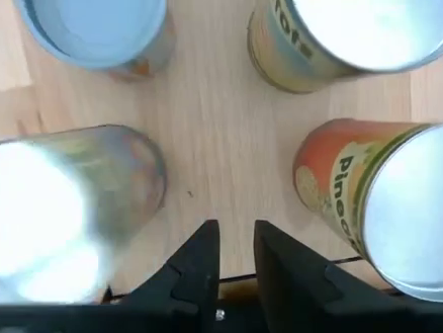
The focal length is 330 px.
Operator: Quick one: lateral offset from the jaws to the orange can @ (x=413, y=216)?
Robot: Approximately 7 centimeters right.
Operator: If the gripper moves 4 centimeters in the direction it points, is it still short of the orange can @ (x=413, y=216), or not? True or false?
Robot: false
